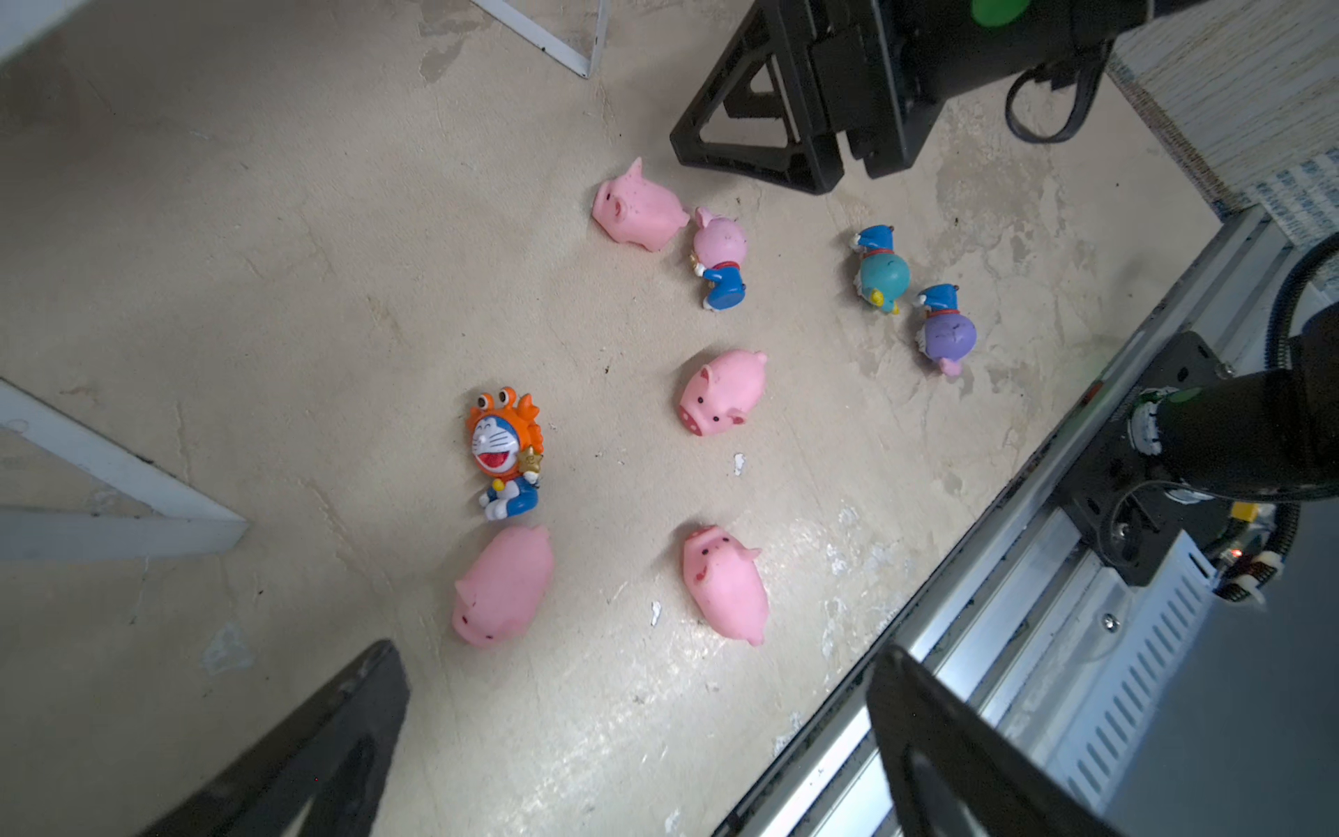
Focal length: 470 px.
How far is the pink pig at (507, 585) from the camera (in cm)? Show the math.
Physical size ≈ 3.0 cm
Edge pixels: (476, 559), (535, 610)
Size in pixels = √((535 - 476)² + (610 - 559)²) = 78 px
Depth = focal length · physical size / size in pixels = 470 · 3.0 / 78 = 18.1 cm
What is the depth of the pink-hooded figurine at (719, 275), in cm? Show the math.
Physical size ≈ 4.8 cm
Edge pixels: (718, 310), (721, 216)
Size in pixels = √((721 - 718)² + (310 - 216)²) = 94 px
Depth = focal length · physical size / size in pixels = 470 · 4.8 / 94 = 24.0 cm
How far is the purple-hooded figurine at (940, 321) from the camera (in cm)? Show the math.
Physical size ≈ 5.0 cm
Edge pixels: (926, 288), (961, 370)
Size in pixels = √((961 - 926)² + (370 - 288)²) = 89 px
Depth = focal length · physical size / size in pixels = 470 · 5.0 / 89 = 26.4 cm
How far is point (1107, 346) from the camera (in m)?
0.336
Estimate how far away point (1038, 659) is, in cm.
26.3
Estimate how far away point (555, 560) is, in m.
0.213
